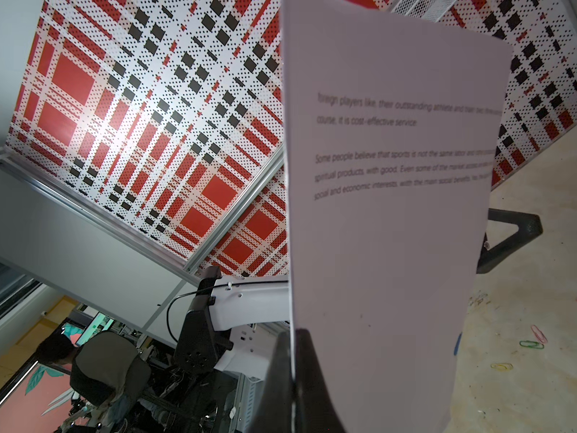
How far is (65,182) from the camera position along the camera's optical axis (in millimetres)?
624

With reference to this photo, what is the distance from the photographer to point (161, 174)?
2.020ft

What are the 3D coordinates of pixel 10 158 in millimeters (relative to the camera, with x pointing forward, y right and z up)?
(585, -663, 129)

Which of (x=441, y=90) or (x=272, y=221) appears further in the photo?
(x=272, y=221)

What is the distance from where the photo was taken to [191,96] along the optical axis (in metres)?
0.532

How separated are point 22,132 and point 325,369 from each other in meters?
0.822

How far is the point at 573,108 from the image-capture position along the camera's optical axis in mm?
532

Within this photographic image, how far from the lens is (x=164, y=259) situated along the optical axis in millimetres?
711

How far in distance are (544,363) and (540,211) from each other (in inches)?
10.31

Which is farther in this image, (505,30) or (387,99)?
(505,30)

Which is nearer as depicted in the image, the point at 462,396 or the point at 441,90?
the point at 441,90

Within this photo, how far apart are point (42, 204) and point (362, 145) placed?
88.8 cm

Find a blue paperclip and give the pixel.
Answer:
(457, 344)

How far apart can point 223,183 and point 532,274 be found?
652 mm

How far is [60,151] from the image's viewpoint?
0.586 meters

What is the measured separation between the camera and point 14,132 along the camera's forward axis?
0.567m

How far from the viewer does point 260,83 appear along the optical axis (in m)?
0.520

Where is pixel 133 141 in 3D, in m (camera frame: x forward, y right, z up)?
(0.577, -0.368, 0.166)
